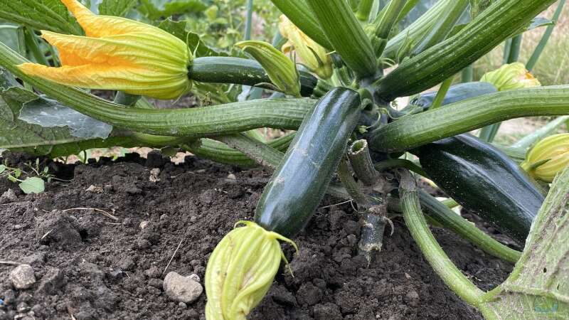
is the dark green zucchini at pixel <309, 164> over 0.03 metres wide
Answer yes or no.
yes
Tell me the width of the small rock at pixel <181, 288> in the real world. (in metres) Tell me briefly.
The small rock at pixel <181, 288> measures 0.024 metres across.
To pick up the thick plant stem at pixel <432, 244>, how wide is it across? (in metres) Answer in a sentence.
The real width of the thick plant stem at pixel <432, 244> is roughly 0.017 metres.
Which is the more faraway one, the wilted yellow flower at pixel <305, 49> or the dark green zucchini at pixel <309, 164>? Answer in a sentence.
For the wilted yellow flower at pixel <305, 49> versus the dark green zucchini at pixel <309, 164>, the deeper object is the wilted yellow flower.
Let me know the length of the small rock at pixel <181, 288>. (in metres) Answer in a sentence.
At its longest, the small rock at pixel <181, 288> measures roughly 0.036 metres.
